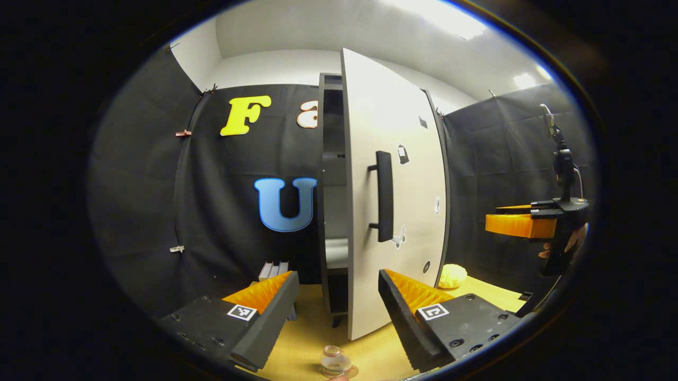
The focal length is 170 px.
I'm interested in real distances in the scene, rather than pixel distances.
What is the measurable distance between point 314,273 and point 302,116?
0.999m

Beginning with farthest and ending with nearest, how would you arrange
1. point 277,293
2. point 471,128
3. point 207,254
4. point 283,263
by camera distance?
1. point 471,128
2. point 207,254
3. point 283,263
4. point 277,293

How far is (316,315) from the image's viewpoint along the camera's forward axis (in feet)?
1.620

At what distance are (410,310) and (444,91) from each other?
6.003 ft

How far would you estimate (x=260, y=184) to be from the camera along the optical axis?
780 mm

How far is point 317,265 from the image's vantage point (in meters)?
0.821

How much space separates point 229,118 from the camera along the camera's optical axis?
75.1 centimetres

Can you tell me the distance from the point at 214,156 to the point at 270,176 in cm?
36.0

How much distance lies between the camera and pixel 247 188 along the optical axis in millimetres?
767

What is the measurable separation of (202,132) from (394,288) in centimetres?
112.9

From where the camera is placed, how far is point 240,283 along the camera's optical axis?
0.717m

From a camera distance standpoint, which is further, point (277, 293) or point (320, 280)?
point (320, 280)

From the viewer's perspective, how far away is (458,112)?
3.112 feet

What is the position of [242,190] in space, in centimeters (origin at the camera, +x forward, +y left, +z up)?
(76.1, 47.1, 0.9)

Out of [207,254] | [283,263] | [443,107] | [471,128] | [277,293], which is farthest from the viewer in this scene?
[443,107]

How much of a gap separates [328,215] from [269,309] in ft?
1.986

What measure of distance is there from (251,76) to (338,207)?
1.173 meters

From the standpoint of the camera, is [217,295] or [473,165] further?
[473,165]

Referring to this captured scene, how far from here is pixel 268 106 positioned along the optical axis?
821mm

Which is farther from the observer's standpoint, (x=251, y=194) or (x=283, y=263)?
(x=251, y=194)

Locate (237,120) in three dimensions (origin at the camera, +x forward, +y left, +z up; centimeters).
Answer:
(76.4, 56.2, 46.1)

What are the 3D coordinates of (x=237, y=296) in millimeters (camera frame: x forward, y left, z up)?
(82, 70, -83)

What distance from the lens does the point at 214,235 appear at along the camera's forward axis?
0.701 metres
